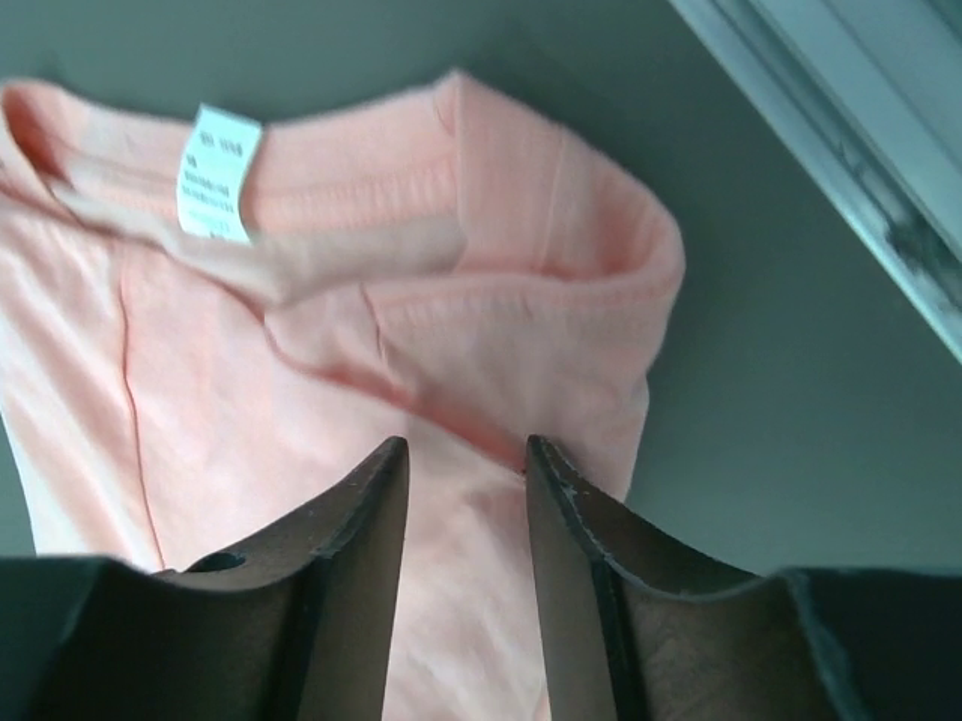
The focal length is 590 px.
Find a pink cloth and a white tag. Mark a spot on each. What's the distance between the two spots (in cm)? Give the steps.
Pink cloth: pixel (301, 376), depth: about 16.6 cm
White tag: pixel (218, 173), depth: about 15.8 cm
Gap across the image: about 5.9 cm
Depth gap = 16.6 - 15.8 = 0.8 cm
Distance = sqrt(gap across the image^2 + depth gap^2) = sqrt(5.9^2 + 0.8^2) = 6.0 cm
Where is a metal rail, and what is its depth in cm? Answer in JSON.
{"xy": [842, 135], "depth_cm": 11.6}
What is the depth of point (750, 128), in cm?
12.2
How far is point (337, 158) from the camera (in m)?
0.151
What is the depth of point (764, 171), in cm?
12.3
